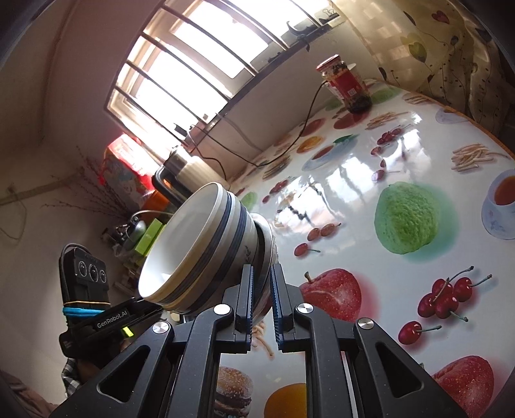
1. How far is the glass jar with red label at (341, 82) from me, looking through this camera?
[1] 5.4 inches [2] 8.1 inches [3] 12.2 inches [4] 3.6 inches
3
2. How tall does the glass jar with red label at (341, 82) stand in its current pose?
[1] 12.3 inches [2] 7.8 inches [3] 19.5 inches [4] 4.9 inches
4
